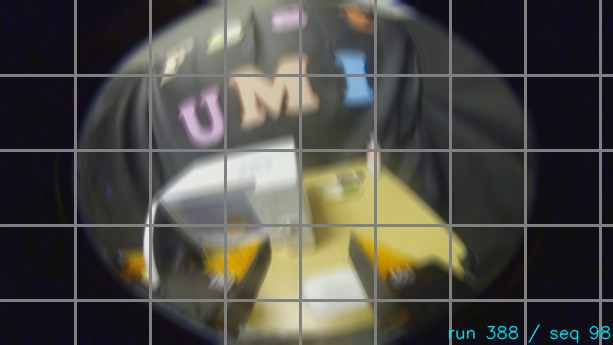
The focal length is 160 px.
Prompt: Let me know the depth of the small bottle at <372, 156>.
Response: about 58.4 cm

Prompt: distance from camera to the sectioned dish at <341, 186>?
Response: about 60.9 cm

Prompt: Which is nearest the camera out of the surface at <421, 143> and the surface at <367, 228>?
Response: the surface at <367, 228>

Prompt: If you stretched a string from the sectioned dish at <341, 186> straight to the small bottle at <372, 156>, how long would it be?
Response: about 19.6 cm

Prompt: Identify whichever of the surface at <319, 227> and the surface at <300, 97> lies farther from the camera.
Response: the surface at <300, 97>

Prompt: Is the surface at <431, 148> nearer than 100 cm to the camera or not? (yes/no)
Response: yes

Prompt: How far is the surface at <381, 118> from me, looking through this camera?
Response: about 63.4 cm

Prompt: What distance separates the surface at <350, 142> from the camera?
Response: about 70.8 cm

